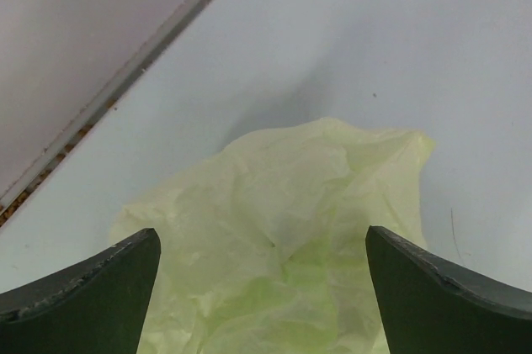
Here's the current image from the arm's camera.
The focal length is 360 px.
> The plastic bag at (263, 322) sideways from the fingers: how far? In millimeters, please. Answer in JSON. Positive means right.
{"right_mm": 1}
